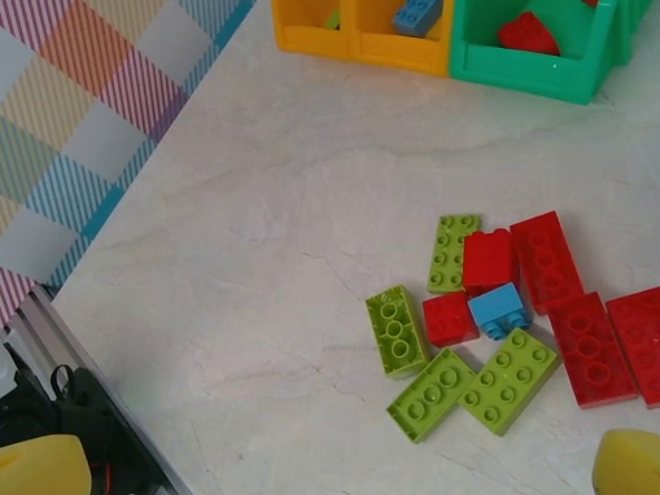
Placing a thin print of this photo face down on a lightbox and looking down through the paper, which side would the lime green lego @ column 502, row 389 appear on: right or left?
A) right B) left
B) left
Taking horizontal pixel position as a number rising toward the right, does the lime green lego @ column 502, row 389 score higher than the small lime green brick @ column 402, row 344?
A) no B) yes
B) yes
